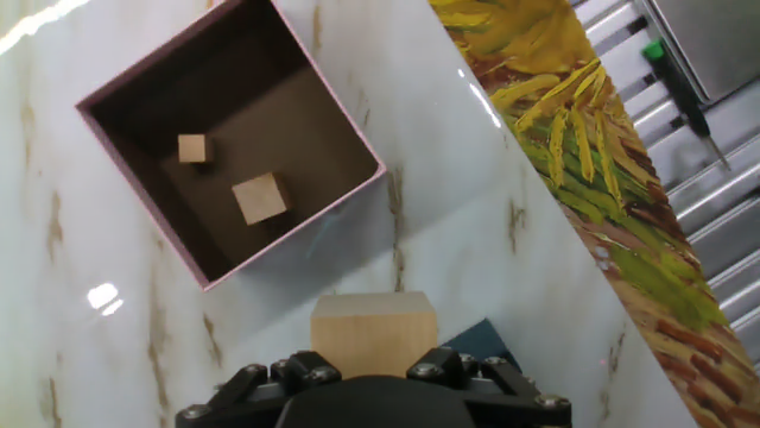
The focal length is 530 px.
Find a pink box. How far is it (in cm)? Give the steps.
Location: (230, 85)
Edge pixels: (167, 43), (295, 233)
Apparent size = √((295 − 167)² + (233 − 43)²) = 229 px
Physical size ≈ 15.9 cm
Depth = focal length × physical size / apparent size = 530 × 15.9 / 229 = 36.8 cm
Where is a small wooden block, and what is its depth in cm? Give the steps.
Location: (259, 194)
Edge pixels: (240, 206), (284, 188)
Apparent size = √((284 − 240)² + (206 − 188)²) = 48 px
Physical size ≈ 3.4 cm
Depth = focal length × physical size / apparent size = 530 × 3.4 / 48 = 37.5 cm
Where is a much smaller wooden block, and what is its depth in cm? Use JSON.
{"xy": [194, 143], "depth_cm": 39.0}
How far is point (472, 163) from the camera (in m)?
0.414
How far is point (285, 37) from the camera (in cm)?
40.1
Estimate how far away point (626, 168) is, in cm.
41.6
